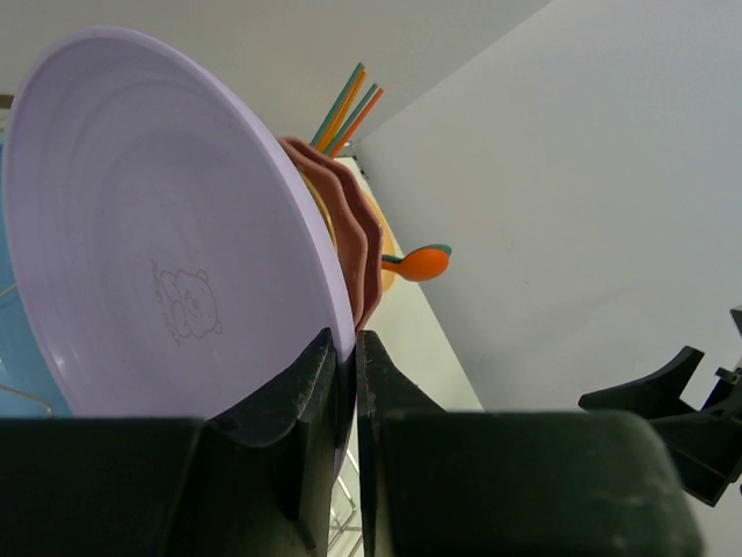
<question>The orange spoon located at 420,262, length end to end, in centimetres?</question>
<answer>5.5 cm.</answer>
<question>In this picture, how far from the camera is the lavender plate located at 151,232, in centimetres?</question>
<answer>19.7 cm.</answer>
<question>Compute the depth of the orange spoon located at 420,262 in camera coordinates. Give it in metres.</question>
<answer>0.394 m.</answer>
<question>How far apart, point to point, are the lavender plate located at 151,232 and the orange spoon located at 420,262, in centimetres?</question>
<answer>24.2 cm.</answer>
